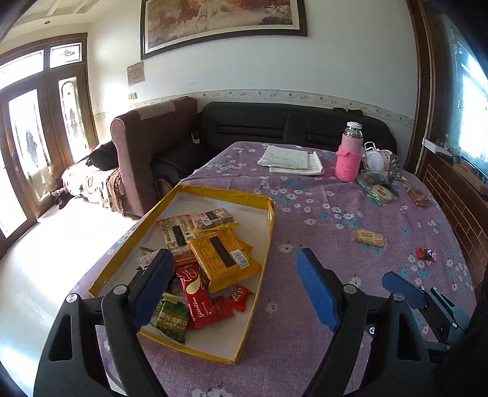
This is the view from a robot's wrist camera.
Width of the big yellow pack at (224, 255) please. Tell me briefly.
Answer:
Roughly 7.2 cm.
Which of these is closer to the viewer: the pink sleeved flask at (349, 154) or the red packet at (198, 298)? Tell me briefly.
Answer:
It's the red packet.
